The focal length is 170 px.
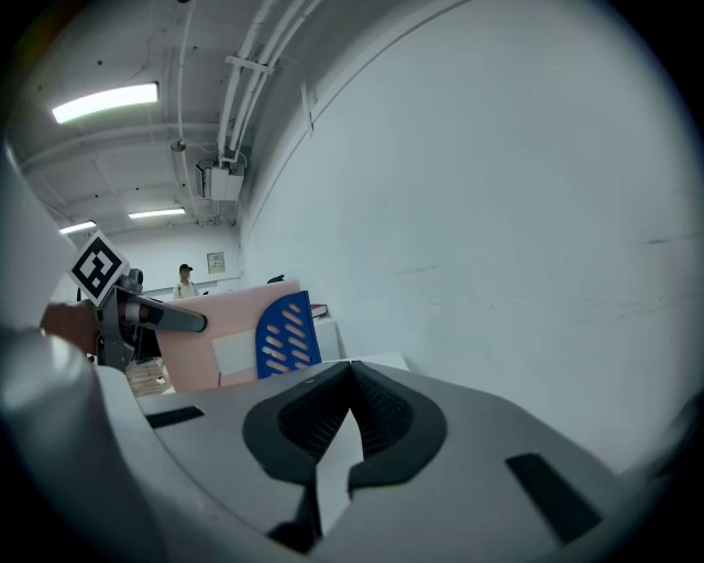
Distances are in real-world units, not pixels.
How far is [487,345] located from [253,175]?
11.466 ft

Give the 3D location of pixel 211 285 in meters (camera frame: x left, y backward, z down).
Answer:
(3.859, -3.840, 0.157)

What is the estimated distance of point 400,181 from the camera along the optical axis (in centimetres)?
53.0

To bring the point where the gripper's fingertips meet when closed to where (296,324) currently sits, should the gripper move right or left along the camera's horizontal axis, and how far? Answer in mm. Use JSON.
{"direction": "left", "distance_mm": 90}

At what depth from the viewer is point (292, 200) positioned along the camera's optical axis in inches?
47.85

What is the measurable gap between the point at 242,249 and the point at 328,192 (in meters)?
4.06

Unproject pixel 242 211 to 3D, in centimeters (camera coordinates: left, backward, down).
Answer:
(243.8, -322.3, -154.7)

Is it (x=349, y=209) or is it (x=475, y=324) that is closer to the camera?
(x=475, y=324)

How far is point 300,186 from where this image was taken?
1.08 meters

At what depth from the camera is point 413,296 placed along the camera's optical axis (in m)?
0.57

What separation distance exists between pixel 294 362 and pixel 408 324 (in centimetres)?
45.6

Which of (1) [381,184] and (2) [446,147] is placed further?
(1) [381,184]

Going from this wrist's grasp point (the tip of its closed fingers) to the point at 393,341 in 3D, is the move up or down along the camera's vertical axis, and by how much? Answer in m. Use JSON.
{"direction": "down", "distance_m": 0.208}

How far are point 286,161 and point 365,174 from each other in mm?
1053

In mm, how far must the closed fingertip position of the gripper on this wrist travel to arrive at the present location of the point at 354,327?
767

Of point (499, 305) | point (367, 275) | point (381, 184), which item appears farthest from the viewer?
point (367, 275)

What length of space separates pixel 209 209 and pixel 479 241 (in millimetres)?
5101

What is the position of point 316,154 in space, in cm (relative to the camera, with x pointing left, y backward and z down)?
(21.3, -89.1, -79.3)

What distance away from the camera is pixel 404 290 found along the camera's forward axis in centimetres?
59.3

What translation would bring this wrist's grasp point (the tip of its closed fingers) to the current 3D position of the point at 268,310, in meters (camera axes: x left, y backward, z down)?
(0.129, -0.153, -0.001)

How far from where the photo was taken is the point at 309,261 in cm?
111.3

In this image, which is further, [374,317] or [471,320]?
[374,317]

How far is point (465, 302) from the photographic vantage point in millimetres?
431

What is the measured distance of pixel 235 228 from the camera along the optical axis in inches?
168.86

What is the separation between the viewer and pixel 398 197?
1.799ft

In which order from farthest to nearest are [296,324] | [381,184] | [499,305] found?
1. [381,184]
2. [499,305]
3. [296,324]

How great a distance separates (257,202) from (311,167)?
1.68 meters
